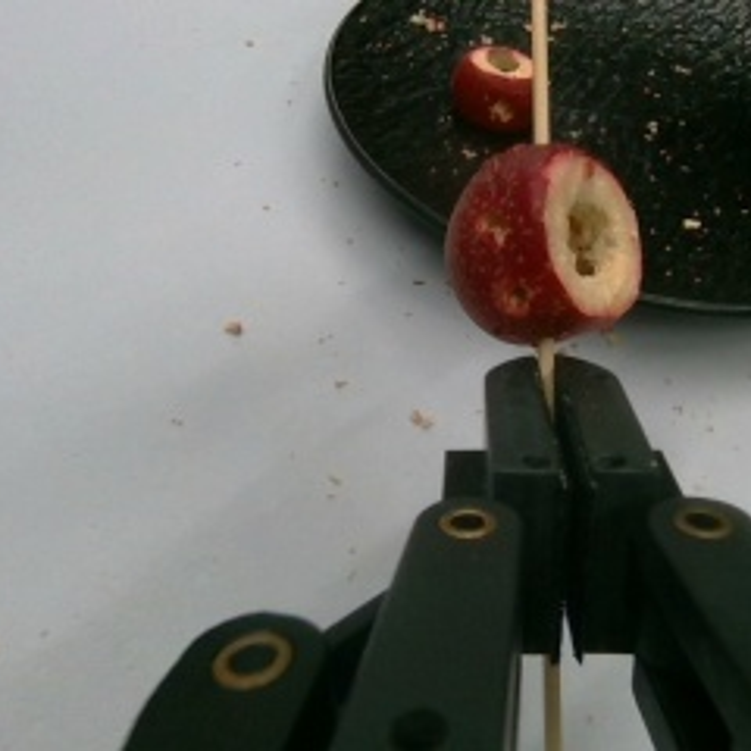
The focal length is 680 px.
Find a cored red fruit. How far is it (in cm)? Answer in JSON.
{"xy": [539, 239], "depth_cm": 7.8}
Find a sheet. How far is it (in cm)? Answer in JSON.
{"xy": [48, 389], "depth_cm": 15.8}
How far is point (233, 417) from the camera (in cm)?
15.8
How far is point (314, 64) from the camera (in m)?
0.252
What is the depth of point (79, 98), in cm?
22.7
